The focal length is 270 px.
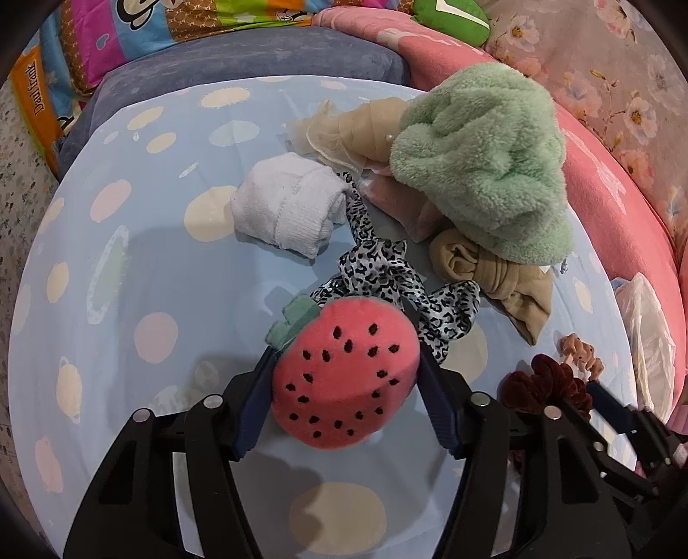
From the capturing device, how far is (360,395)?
3.83 inches

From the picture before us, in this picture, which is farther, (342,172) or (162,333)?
(342,172)

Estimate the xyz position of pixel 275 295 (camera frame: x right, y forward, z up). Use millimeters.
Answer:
(-38, 143, -9)

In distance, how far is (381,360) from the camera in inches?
3.86

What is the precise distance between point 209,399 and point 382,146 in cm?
17.4

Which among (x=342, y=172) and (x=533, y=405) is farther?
(x=342, y=172)

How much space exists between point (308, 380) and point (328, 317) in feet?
0.088

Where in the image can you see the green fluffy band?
[486,158]

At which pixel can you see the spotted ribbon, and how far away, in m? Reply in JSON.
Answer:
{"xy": [379, 267], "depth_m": 0.121}

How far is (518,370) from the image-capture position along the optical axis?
0.452 feet

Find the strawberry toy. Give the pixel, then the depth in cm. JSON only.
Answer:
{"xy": [346, 376], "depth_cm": 9.7}

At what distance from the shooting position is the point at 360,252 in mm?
126

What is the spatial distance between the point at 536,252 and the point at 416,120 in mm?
92

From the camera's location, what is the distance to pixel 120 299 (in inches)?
4.81

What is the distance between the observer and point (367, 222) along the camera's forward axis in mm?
165

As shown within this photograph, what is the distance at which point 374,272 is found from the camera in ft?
0.402

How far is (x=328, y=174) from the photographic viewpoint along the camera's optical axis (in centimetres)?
14.2

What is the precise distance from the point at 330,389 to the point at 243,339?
0.058 m

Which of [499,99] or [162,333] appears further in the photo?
[162,333]

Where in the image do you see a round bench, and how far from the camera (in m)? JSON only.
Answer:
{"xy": [142, 240], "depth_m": 0.142}

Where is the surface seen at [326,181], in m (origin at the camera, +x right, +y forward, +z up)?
(-0.010, 0.137, 0.053)

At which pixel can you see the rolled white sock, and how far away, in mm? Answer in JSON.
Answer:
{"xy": [288, 211], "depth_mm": 129}
